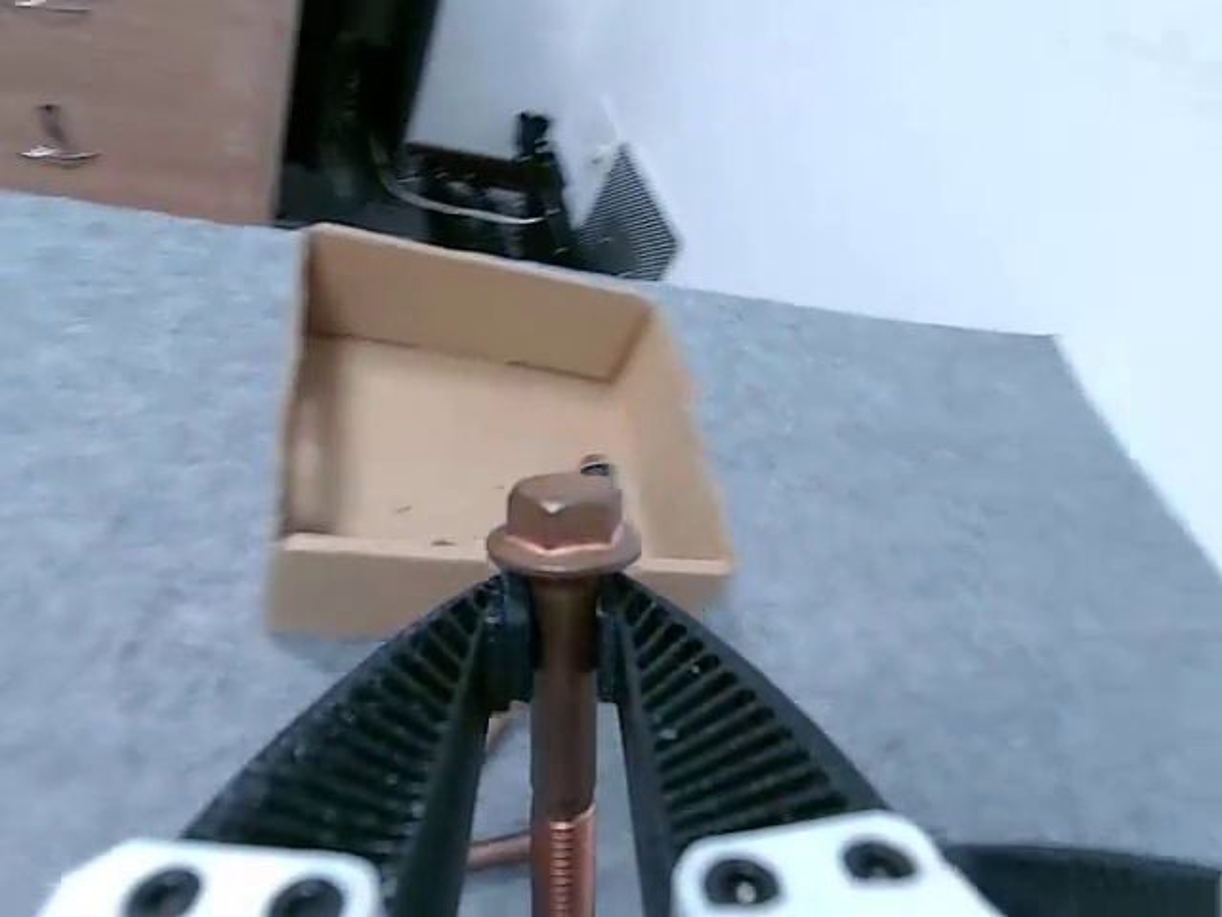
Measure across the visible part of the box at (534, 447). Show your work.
Actual size ≈ 21.3 cm
Edges: (283, 426), (701, 462)
Size in pixels = √((701 - 283)² + (462 - 426)²) = 420 px
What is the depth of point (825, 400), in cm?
60.8
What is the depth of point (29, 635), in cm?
33.5
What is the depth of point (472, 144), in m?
1.631
